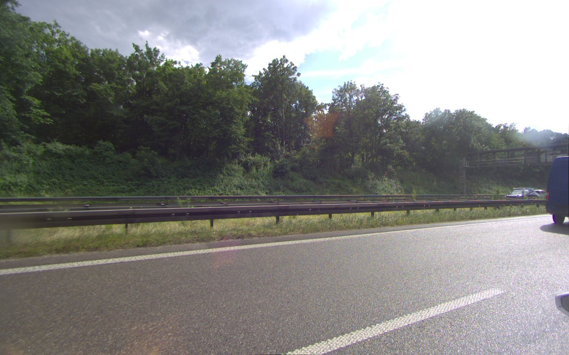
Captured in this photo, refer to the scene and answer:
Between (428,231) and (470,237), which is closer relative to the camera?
(470,237)

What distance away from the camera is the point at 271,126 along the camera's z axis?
51.6 metres

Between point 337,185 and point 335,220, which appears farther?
point 337,185

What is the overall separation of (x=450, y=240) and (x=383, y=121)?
43065mm

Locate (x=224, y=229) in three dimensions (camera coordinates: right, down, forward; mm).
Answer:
(-1574, 1215, 7416)

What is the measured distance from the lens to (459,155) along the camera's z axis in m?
58.1

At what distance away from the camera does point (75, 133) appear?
37839 millimetres

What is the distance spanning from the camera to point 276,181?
120 feet

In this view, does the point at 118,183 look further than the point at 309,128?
No

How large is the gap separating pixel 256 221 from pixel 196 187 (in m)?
23.2

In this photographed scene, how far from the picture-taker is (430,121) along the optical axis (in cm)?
5752

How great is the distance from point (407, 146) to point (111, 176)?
52114 mm

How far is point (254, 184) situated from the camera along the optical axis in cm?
3462

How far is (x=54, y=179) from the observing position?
25.6m

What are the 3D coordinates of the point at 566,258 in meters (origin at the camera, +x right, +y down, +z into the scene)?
(5.78, 1.56, 6.02)

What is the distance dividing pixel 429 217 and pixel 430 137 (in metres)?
52.3

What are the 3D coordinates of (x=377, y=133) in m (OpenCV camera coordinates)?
(15.87, -7.69, 50.89)

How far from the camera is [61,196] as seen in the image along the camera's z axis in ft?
72.9

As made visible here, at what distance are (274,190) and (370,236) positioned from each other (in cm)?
2792

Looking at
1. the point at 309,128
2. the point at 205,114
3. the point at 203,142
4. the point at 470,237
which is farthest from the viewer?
the point at 309,128

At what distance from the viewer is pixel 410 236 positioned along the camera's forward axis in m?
7.91

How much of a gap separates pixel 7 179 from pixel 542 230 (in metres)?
34.5

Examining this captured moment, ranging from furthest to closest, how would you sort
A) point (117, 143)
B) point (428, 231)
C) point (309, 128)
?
1. point (309, 128)
2. point (117, 143)
3. point (428, 231)
